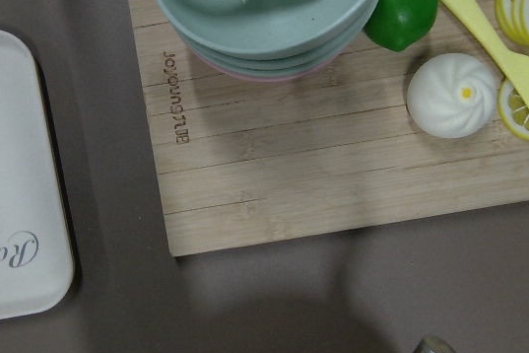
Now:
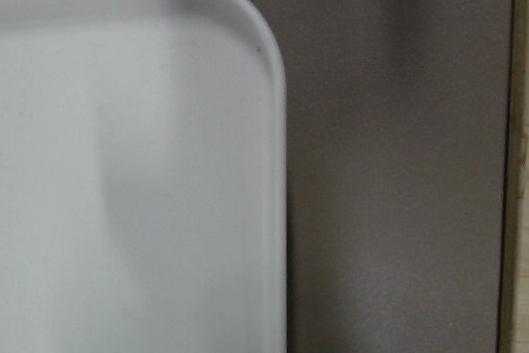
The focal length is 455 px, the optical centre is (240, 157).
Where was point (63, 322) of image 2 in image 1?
out of view
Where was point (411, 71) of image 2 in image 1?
[88, 67]
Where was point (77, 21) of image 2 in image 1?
out of view
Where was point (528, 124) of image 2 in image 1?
[143, 86]
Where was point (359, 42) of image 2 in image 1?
[56, 54]
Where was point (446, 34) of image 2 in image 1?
[103, 43]
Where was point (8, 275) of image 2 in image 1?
out of view
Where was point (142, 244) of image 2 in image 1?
out of view
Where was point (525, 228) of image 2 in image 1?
[154, 145]
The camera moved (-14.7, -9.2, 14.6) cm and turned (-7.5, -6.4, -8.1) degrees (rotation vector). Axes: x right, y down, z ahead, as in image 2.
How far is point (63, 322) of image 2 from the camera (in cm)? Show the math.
In image 1: out of view, so can't triangulate
Estimated depth ≈ 21.4 cm
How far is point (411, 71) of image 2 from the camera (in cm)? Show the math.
In image 1: (88, 67)
Lens distortion: small
Corrected for the turn = (88, 67) rotated by (7.5, 6.4, 8.1) degrees = (156, -11)
Shift in x = 156 − 411 = -255 px
Pixels from centre = 156 − 240 = -84 px
Depth = (focal length × move right − pixels from centre × move ahead) ÷ shift = (455 × (-14.7) − (-84) × 14.6) ÷ (-255) = (-6688.5 − (-1226.4)) ÷ (-255) = -5462.1 ÷ (-255) = 21.4 cm
